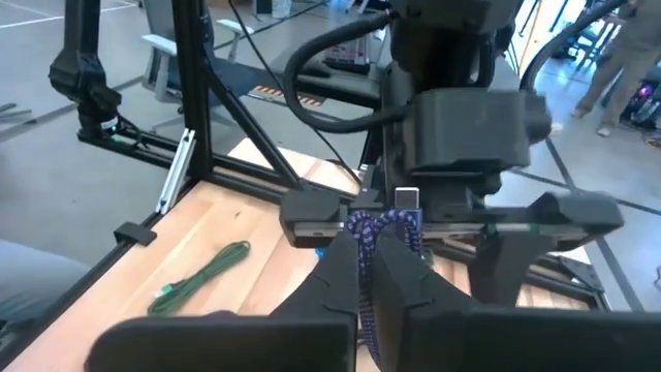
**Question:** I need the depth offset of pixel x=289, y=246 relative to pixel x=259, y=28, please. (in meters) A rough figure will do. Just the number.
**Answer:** -3.9

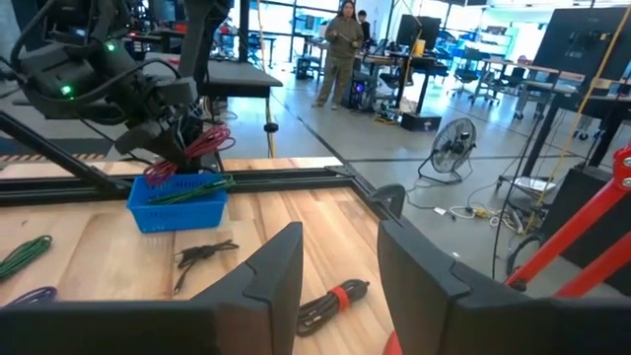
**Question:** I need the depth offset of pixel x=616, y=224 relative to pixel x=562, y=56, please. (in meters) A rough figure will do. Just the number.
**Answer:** -0.5

